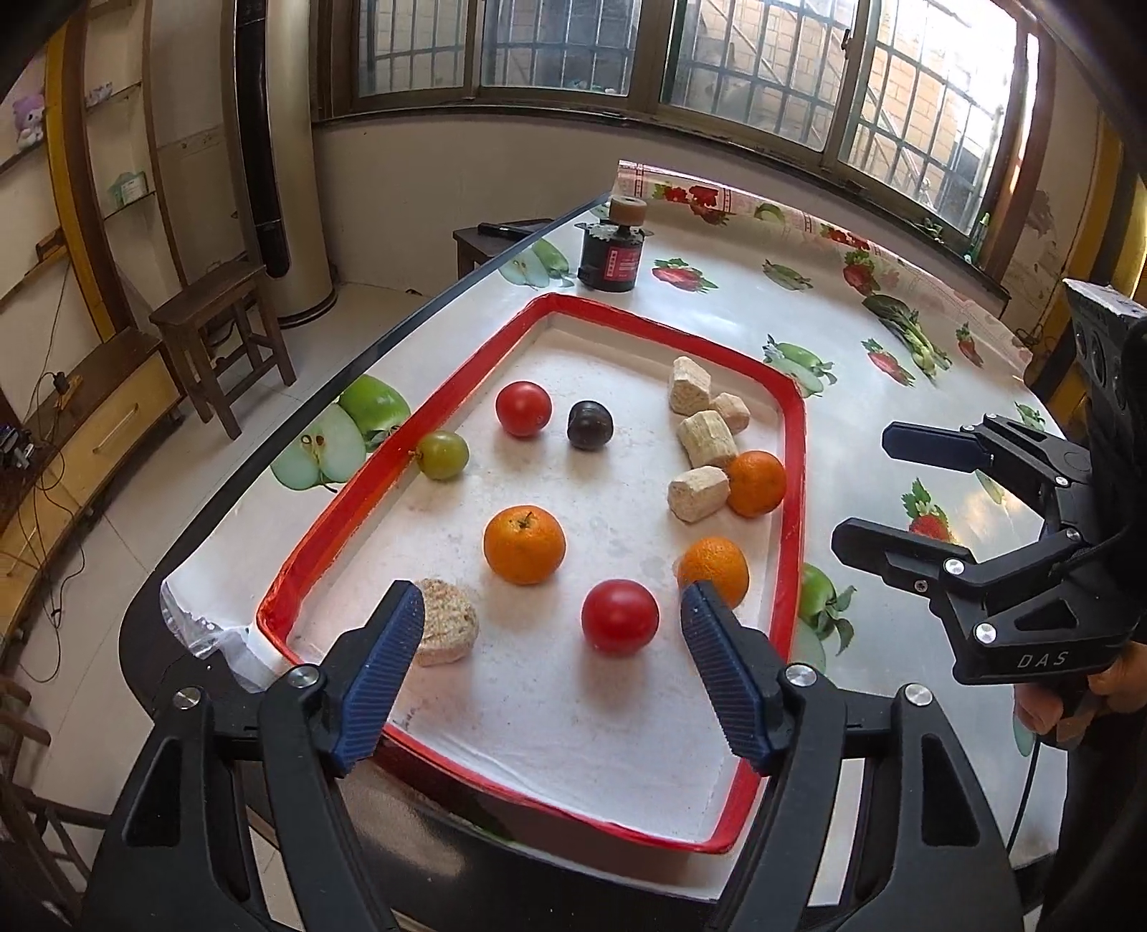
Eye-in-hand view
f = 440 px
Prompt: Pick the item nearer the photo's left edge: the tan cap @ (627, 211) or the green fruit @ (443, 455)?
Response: the green fruit

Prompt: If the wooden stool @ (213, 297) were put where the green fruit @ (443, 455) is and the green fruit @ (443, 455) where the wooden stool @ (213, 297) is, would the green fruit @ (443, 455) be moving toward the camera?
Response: no

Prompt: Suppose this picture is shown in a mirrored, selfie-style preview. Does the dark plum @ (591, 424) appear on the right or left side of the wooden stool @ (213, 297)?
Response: left

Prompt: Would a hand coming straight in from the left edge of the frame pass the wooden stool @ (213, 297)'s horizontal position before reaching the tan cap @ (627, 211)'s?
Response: yes

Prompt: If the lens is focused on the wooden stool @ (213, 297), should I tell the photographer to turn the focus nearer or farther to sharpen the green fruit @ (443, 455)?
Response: nearer

